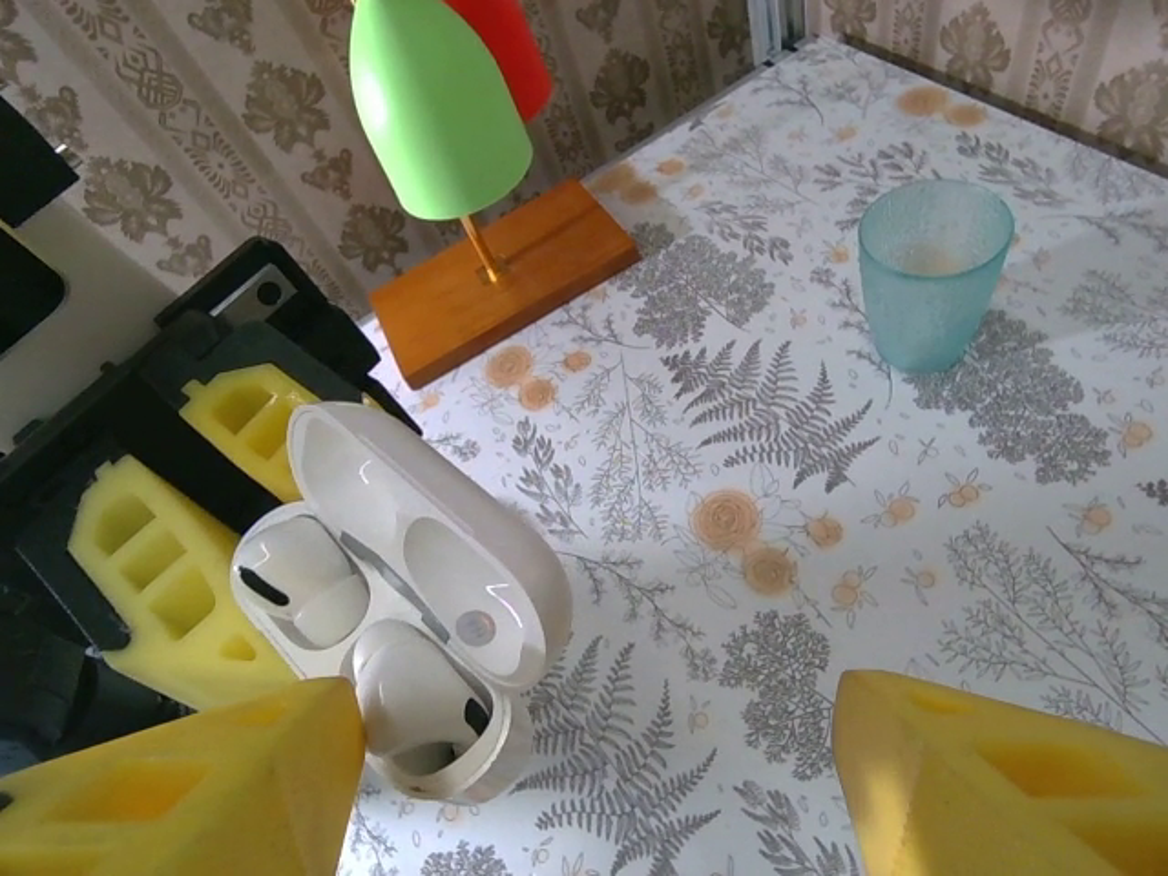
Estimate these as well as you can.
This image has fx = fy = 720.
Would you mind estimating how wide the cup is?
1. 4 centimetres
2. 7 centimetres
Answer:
2. 7 centimetres
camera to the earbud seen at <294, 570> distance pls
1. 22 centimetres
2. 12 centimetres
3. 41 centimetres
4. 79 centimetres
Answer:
2. 12 centimetres
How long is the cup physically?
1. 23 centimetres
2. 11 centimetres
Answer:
2. 11 centimetres
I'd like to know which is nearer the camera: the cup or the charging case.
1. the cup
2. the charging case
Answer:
2. the charging case
